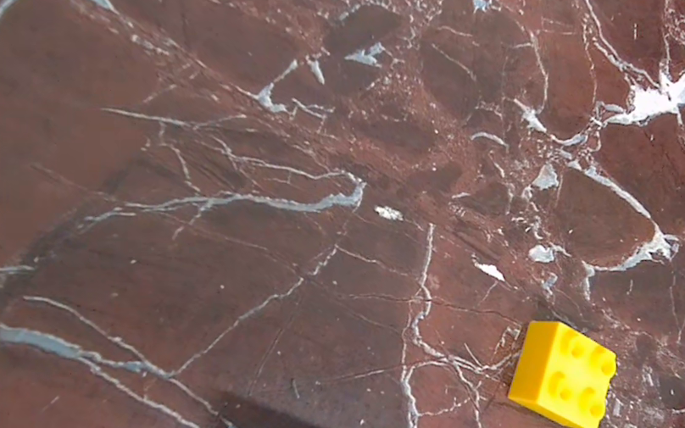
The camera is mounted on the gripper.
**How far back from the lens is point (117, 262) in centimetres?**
Around 17.9 centimeters

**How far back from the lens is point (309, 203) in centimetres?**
Around 20.5 centimeters

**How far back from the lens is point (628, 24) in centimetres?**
Around 27.8 centimeters

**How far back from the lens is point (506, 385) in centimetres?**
Around 22.3 centimeters

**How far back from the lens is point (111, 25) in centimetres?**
Around 19.0 centimeters

